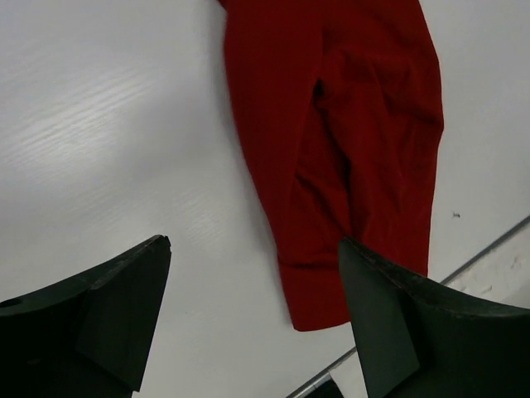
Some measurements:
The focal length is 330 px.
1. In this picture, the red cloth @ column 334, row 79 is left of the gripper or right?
Right
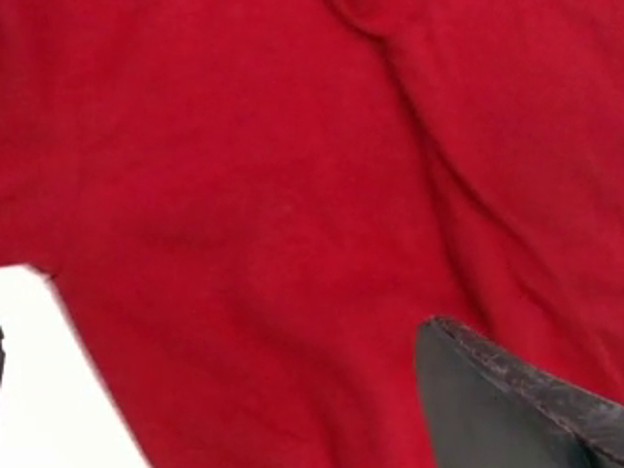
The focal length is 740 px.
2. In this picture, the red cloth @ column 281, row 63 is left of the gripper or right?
Right
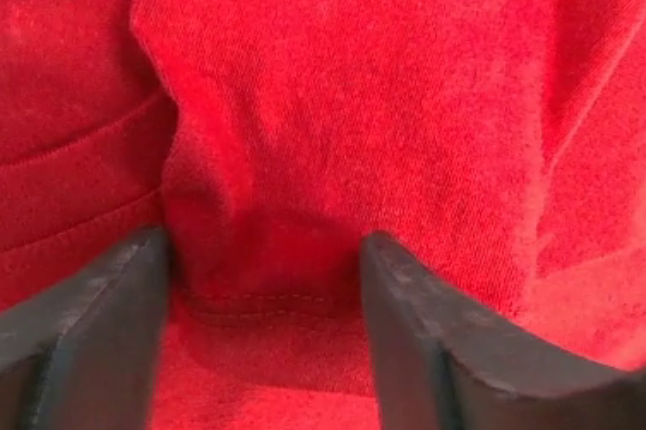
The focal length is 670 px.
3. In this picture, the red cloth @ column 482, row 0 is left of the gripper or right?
Right
